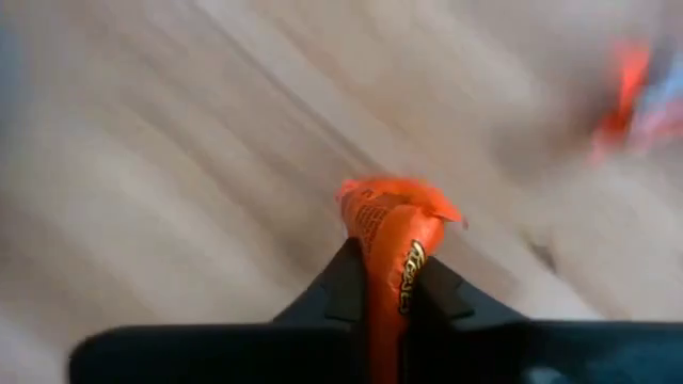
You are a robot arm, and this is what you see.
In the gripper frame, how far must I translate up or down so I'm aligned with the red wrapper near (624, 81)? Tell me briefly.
Shift 5.0 cm up.
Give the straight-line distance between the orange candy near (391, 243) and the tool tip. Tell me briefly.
2.5 cm from the fingertips.
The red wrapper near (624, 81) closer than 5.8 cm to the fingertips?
No.
